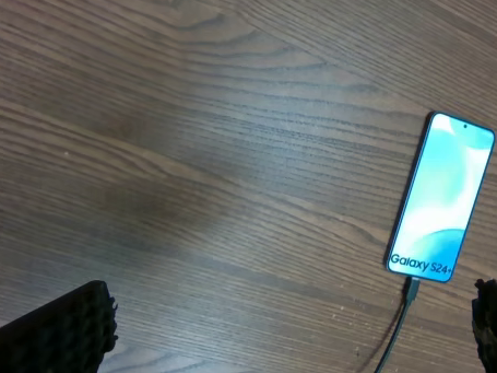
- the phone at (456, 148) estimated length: 15 centimeters
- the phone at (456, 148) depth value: 34 centimeters
